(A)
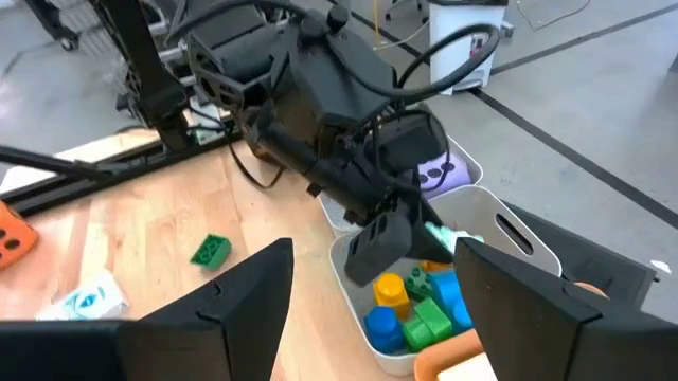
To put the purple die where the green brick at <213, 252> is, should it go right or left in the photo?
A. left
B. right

A.

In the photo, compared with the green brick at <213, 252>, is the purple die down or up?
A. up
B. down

A.

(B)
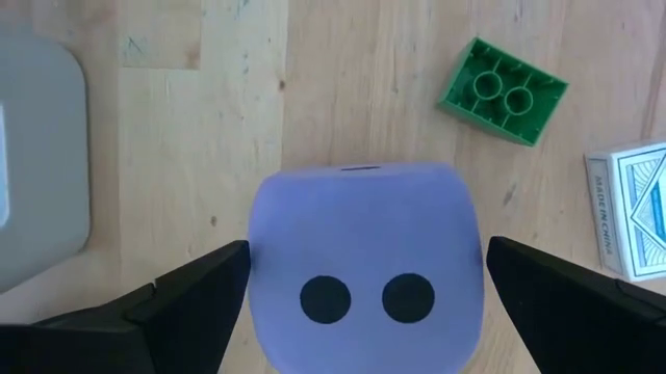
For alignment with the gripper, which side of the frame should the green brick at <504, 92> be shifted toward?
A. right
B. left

B.

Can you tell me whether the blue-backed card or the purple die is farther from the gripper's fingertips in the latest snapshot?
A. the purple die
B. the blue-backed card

B.

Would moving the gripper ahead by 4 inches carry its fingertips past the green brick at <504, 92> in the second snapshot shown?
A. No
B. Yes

B.

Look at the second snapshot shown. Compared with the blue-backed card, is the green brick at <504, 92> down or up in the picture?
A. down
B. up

B.

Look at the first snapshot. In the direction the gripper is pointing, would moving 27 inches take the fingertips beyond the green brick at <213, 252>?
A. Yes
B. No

A.

